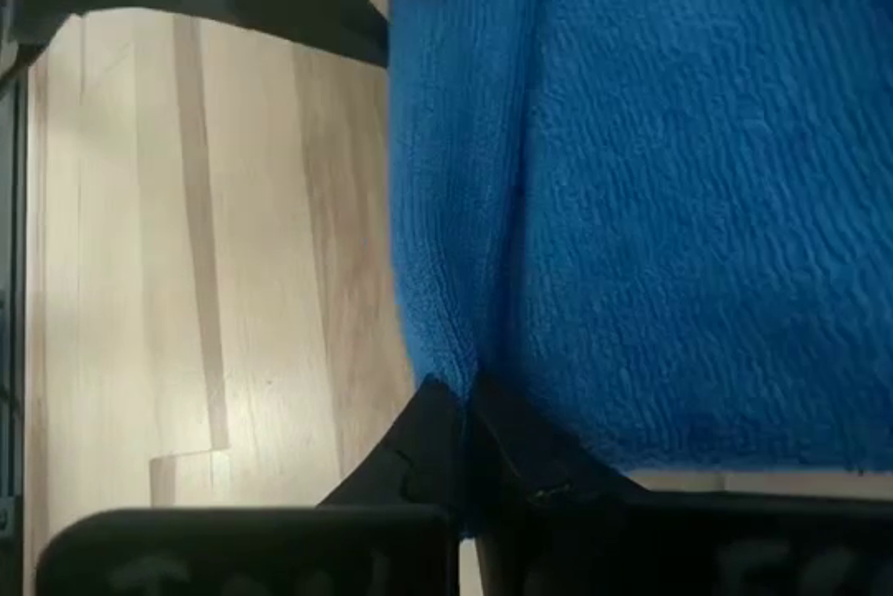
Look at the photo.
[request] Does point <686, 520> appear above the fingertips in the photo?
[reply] No.
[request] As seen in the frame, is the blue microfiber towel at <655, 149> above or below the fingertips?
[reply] The blue microfiber towel at <655, 149> appears above the fingertips in the frame.
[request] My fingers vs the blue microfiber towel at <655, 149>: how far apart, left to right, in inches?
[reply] It comes to 1.6 in to the right.
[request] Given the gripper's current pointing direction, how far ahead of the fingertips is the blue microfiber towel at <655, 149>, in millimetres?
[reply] 11 mm.
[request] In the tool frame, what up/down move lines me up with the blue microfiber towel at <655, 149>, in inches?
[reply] You'd move 1.8 in up.
